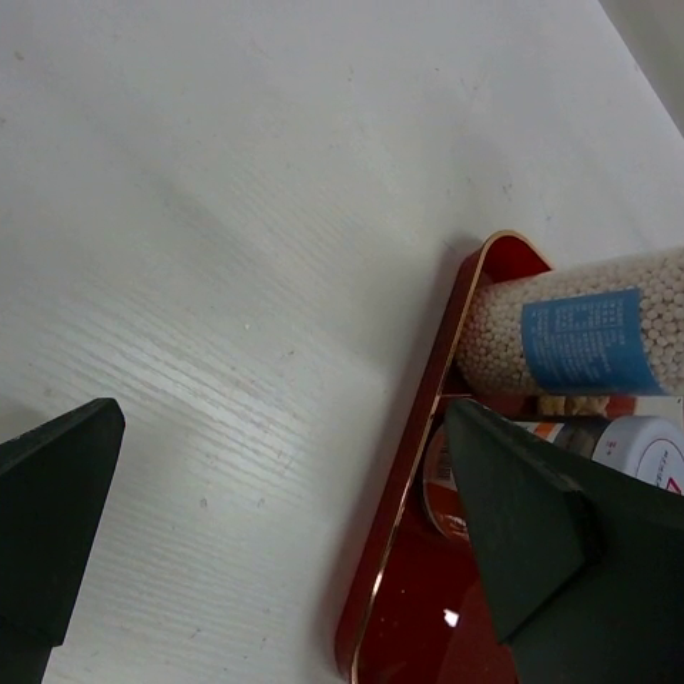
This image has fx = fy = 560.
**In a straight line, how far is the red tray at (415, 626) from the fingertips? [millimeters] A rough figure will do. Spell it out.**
One hundred sixty-five millimetres.

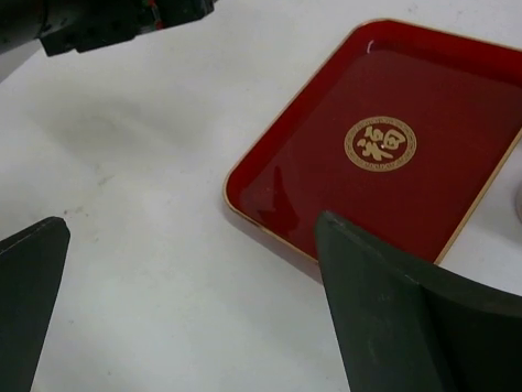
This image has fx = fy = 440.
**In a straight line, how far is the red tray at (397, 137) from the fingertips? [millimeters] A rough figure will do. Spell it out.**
Two hundred sixty-six millimetres.

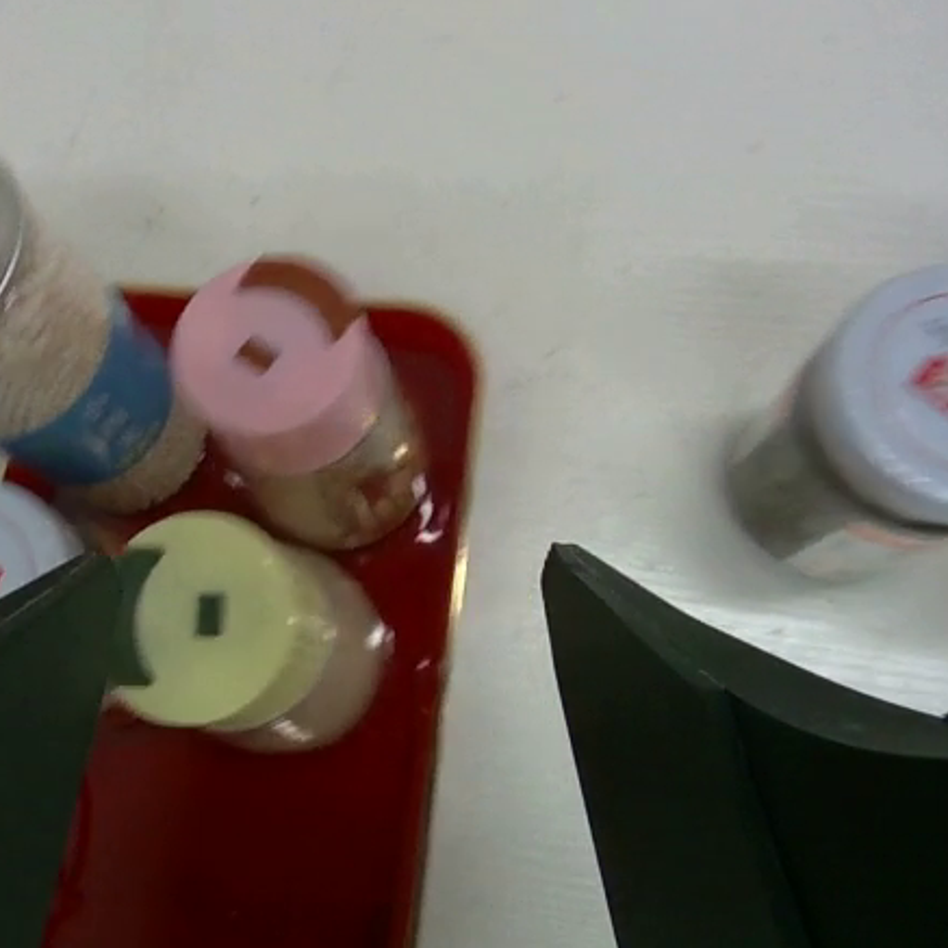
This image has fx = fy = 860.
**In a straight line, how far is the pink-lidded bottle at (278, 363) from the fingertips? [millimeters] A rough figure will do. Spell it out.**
Sixty-nine millimetres.

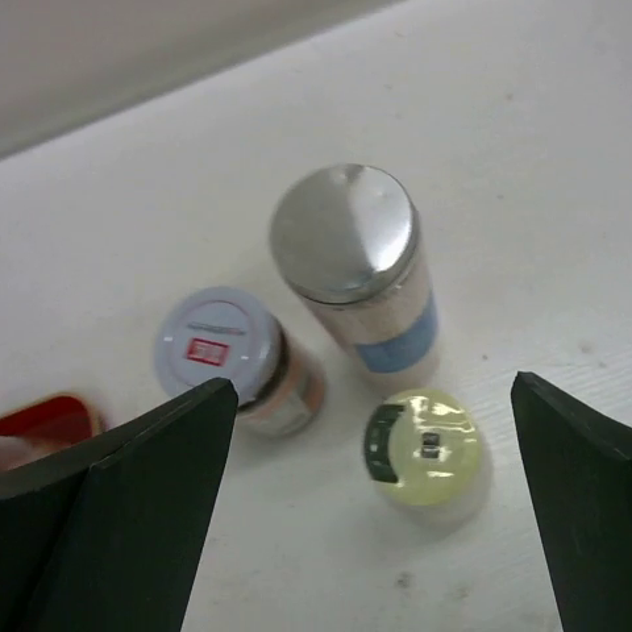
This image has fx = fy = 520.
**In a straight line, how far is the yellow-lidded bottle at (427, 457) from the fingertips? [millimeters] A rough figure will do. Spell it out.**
Sixty-seven millimetres.

